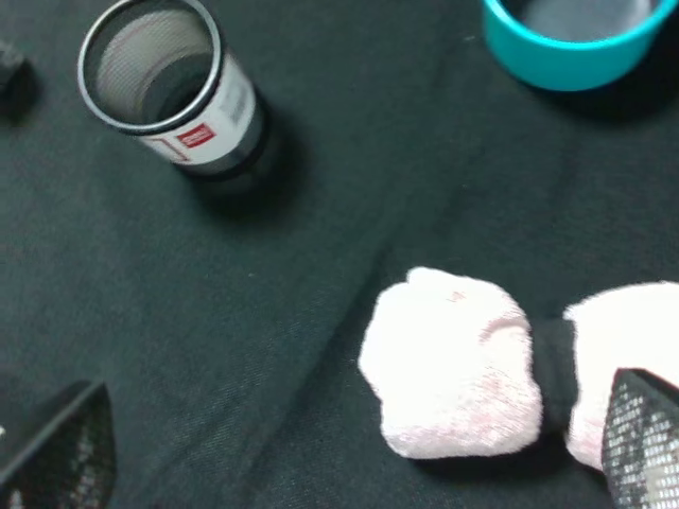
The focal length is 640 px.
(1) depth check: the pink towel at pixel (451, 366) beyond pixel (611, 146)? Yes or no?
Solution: no
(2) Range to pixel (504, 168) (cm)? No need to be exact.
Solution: 42 centimeters
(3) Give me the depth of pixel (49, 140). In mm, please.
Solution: 484 millimeters
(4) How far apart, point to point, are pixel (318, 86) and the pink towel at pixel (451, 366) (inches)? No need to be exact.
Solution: 9 inches
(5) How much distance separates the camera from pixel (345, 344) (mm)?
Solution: 414 millimeters
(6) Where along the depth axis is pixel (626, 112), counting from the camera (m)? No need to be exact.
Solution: 0.41 meters
